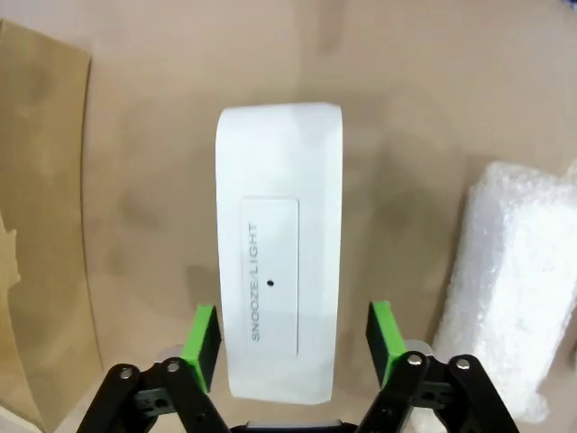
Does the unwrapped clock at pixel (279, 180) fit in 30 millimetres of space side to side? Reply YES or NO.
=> NO
